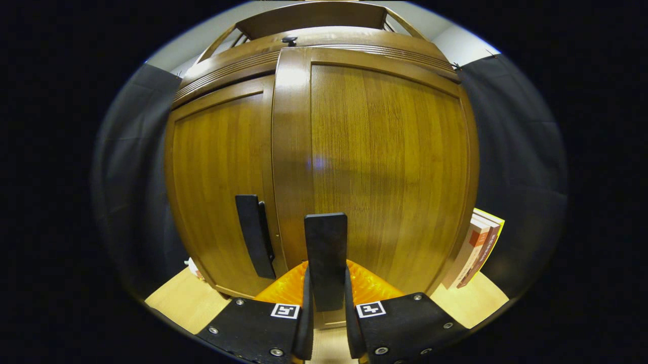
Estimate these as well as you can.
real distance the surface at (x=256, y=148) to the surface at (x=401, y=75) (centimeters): 21.0
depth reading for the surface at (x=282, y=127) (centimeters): 13.8
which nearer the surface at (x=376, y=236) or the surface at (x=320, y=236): surface at (x=320, y=236)
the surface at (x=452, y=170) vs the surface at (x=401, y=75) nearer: surface at (x=401, y=75)
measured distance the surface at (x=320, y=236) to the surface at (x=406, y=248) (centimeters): 16.2
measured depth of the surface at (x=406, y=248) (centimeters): 20.0
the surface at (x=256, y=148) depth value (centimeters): 16.2
